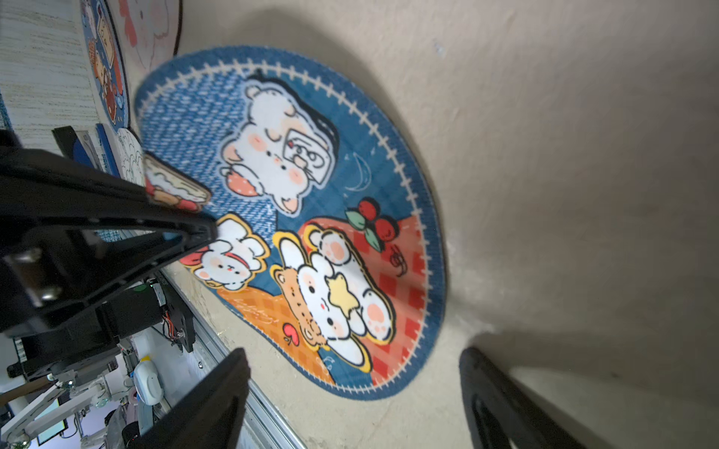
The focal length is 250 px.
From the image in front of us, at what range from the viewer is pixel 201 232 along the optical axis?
150 millimetres

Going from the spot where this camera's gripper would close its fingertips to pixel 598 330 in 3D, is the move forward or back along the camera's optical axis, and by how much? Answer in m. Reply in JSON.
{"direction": "back", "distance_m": 0.025}

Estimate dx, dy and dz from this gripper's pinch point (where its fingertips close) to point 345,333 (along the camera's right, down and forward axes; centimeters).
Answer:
(-0.6, 0.6, 4.2)

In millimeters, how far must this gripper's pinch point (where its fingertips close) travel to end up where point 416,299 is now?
34

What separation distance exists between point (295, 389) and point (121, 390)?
1.380 m

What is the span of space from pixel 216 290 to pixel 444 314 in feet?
0.538

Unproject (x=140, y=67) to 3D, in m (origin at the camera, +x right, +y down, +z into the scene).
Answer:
(-0.215, -0.145, 0.252)

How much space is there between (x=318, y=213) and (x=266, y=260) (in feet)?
0.189

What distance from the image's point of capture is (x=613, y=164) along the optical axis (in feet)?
0.200

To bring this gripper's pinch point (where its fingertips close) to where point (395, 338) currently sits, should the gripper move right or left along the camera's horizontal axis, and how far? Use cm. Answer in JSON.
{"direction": "right", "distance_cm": 1.8}

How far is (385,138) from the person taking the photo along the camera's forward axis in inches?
3.71

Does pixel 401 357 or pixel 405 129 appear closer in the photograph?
pixel 405 129

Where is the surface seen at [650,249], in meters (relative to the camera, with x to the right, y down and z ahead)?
(0.071, 0.006, 0.060)

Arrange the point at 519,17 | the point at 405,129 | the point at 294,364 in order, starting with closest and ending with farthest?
the point at 519,17
the point at 405,129
the point at 294,364

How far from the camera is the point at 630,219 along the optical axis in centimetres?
6.1

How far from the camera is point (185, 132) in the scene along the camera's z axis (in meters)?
0.120

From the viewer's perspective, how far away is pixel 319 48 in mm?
103

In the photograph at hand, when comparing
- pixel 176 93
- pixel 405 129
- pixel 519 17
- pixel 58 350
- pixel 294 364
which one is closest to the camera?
pixel 519 17

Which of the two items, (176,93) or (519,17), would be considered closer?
(519,17)

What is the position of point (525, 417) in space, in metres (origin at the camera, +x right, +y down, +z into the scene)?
(0.043, 0.046, 0.063)

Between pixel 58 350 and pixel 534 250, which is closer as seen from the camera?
pixel 534 250

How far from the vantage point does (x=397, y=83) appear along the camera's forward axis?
3.48 inches

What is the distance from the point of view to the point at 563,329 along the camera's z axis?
0.075 m

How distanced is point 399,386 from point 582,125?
0.394ft

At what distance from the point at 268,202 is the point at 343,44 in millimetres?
78

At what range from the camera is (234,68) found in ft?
0.339

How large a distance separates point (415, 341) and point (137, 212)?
149mm
